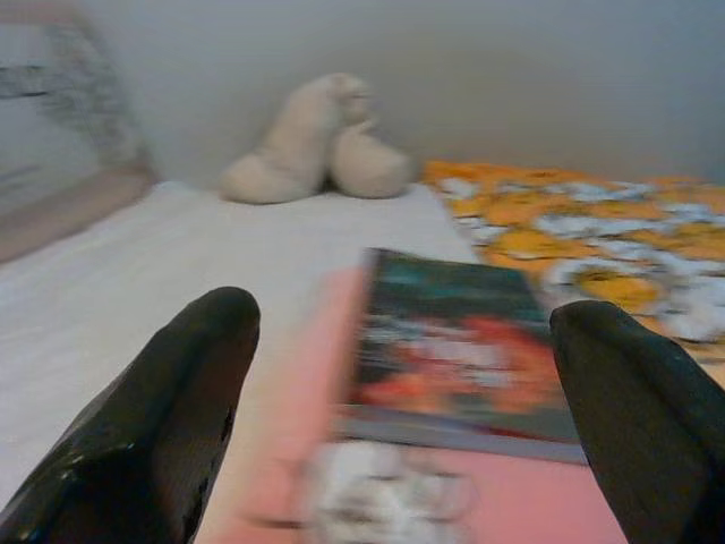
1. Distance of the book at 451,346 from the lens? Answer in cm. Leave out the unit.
28.4
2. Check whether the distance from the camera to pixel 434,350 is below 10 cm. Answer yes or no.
no
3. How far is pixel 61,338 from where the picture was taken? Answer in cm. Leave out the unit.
53.6
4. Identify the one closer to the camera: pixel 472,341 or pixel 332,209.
pixel 472,341
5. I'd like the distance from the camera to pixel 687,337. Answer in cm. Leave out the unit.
49.7
